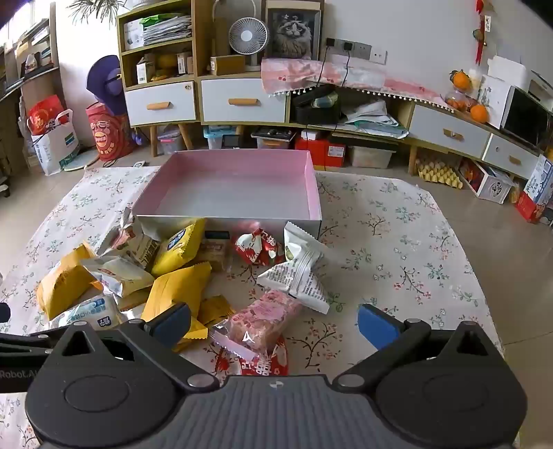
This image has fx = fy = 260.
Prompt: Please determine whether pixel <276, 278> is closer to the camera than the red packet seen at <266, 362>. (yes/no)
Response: no

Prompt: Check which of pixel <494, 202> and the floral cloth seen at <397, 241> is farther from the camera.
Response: pixel <494, 202>

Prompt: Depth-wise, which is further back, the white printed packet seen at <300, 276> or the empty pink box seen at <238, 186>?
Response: the empty pink box

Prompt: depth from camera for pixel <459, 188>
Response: 1122 millimeters

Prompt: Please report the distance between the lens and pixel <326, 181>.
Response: 447 millimeters

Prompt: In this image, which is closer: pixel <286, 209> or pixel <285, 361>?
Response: pixel <285, 361>

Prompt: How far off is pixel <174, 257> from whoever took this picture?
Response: 257 millimeters

